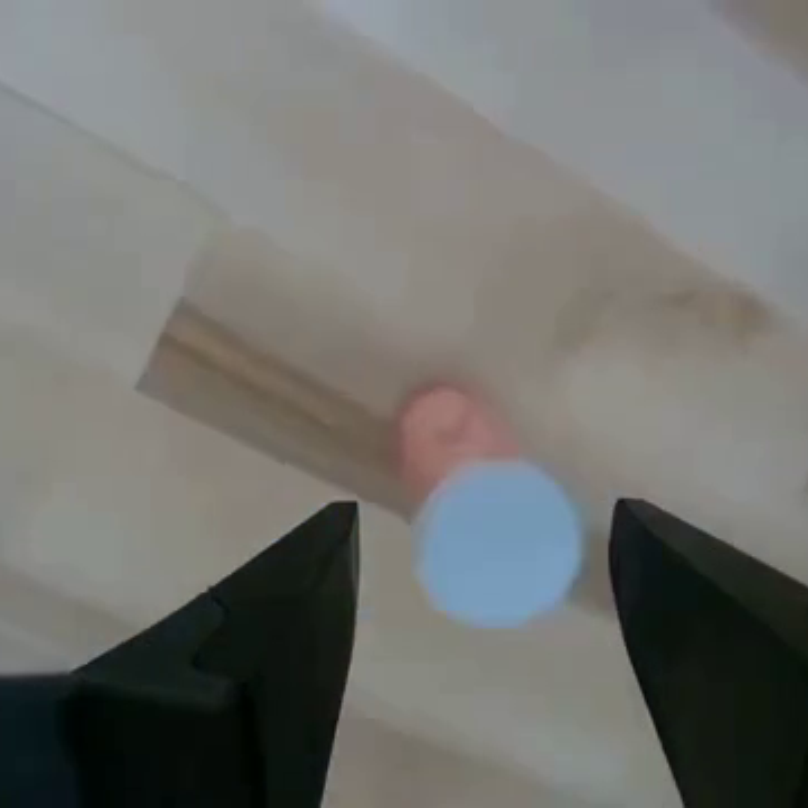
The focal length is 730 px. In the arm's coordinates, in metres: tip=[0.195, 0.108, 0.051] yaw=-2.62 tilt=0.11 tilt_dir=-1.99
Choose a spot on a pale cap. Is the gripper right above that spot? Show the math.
Pale cap: at (494, 542)
Going straight down, the gripper lands at: (483, 510)
Gap right in the image ≈ 0.002 m
Gap up in the image ≈ -0.005 m
Image right, in the arm's axes = (cos(yaw), sin(yaw)) = (cos(-2.62), sin(-2.62)) = (-0.867, -0.498)
Image up, in the arm's axes = (-sin(yaw), cos(yaw)) = (0.498, -0.867)
Move = gap right × image right + gap up × image up = 0.002 × (-0.867, -0.498) + (-0.005) × (0.498, -0.867) = (-0.004, 0.003) m
Target = tip + move = (0.195, 0.108) + (-0.004, 0.003) = (0.191, 0.111) m
Distance to move = √((-0.004)² + 0.003²) = 0.005 m
Lined up (within 0.02 m)? 0.005 < 0.02, so yes
